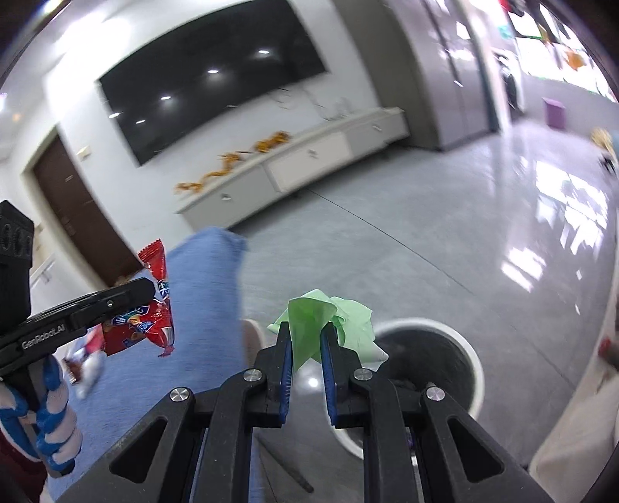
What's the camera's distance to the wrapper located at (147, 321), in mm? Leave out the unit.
147
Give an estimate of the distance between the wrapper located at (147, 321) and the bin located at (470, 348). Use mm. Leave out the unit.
412
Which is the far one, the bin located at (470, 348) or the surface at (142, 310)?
bin located at (470, 348)
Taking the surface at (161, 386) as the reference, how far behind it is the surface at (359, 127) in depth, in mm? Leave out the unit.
1253
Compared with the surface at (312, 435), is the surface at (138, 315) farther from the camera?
No
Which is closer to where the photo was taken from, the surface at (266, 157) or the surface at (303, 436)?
surface at (303, 436)
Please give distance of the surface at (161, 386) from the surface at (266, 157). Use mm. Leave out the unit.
1448
